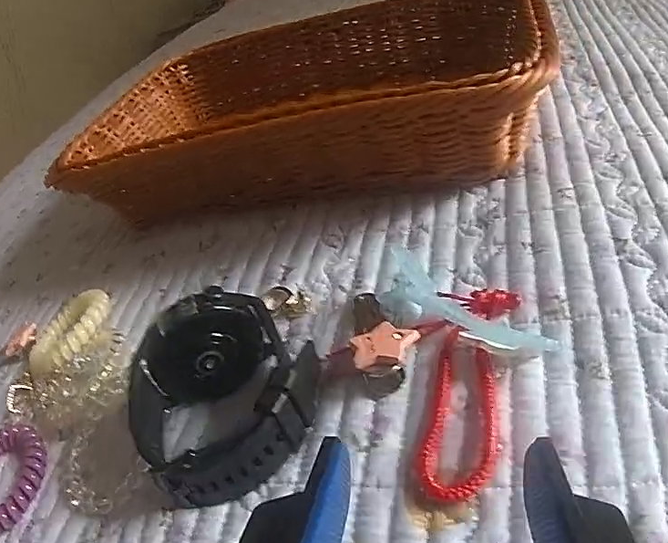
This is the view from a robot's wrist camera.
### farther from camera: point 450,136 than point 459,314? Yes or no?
Yes.

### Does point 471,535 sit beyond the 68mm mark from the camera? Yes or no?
Yes.

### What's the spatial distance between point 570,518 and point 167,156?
236mm.

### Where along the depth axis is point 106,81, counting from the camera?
1617mm.

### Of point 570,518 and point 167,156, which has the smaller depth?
Point 570,518.

